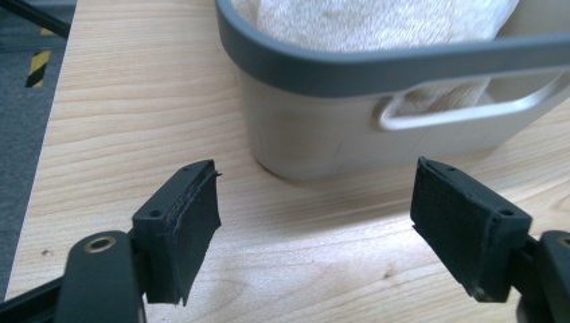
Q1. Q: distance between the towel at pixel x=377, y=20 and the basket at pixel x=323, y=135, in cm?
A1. Estimated: 4.7 centimetres.

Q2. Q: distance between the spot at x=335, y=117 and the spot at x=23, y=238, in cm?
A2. Estimated: 15.4 centimetres.

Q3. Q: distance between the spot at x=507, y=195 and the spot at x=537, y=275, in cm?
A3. Estimated: 13.2 centimetres.

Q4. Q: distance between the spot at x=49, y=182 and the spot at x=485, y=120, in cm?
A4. Estimated: 22.1 centimetres.

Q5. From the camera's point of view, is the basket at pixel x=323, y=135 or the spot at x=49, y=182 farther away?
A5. I think the spot at x=49, y=182.

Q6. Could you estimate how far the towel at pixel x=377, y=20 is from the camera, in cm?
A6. Somewhere near 10.8 centimetres.

